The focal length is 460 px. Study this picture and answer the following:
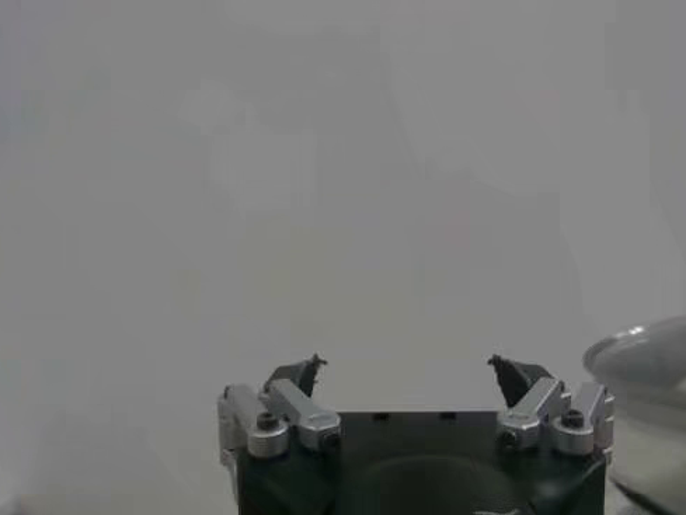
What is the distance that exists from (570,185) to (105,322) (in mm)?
539

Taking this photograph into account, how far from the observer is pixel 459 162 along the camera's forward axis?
0.510 m

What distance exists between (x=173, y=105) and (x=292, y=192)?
156mm

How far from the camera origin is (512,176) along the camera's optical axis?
51.0cm

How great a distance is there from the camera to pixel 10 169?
51.3 cm

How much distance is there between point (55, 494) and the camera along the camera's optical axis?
0.527 meters

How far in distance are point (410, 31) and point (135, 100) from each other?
0.306m

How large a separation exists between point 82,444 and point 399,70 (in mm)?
537

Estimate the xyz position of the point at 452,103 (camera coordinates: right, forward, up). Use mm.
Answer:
(123, 508, 172)

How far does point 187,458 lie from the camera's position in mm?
523

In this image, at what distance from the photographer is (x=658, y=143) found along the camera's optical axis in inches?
20.24

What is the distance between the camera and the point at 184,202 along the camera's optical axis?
1.683 ft

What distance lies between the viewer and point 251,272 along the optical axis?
51.4cm

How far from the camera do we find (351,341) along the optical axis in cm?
51.5

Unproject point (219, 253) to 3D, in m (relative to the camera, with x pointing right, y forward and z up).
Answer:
(-0.133, 0.514, 0.004)

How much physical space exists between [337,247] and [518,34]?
0.317 meters

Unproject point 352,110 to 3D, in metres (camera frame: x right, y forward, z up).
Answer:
(0.012, 0.509, 0.162)

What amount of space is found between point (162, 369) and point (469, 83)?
1.523 feet
